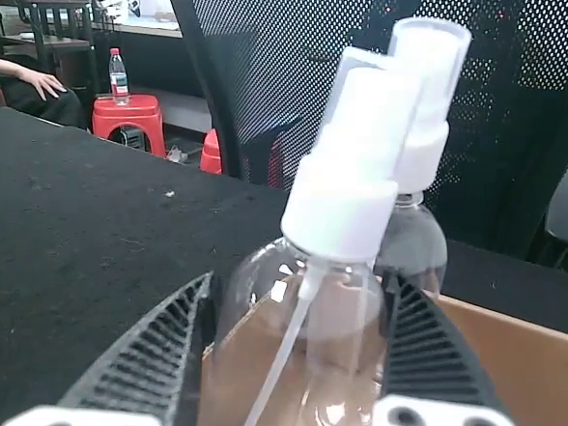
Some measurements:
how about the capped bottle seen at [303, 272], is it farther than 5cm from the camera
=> Yes
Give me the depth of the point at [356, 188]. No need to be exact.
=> 10cm
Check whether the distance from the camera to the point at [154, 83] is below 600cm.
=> Yes
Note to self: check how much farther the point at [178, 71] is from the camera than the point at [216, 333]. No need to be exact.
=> 214cm
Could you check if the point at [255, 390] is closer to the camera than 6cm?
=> No
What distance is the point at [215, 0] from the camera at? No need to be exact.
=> 47cm
